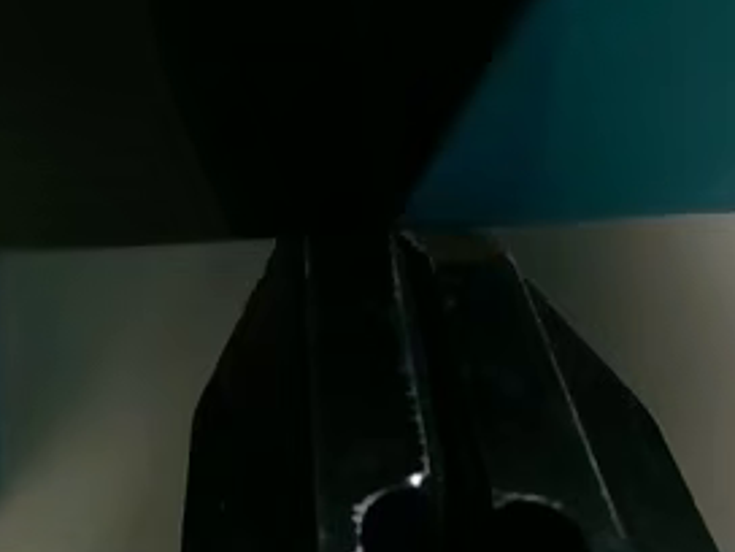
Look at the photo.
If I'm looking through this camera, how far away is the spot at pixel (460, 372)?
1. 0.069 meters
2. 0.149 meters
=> 1
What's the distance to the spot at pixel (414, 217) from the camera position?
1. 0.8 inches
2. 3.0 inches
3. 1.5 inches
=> 2
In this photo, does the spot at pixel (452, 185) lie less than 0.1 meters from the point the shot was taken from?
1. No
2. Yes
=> 2
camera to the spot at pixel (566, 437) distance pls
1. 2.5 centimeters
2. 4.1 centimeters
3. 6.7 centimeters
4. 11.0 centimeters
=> 3
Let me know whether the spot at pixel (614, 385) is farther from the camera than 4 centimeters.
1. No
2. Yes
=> 2
